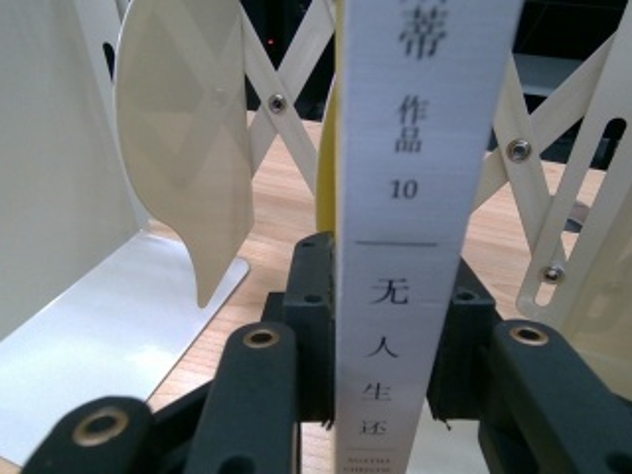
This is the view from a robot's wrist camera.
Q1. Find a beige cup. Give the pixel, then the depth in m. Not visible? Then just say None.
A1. None

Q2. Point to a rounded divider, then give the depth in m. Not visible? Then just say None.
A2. (184,139), 0.170 metres

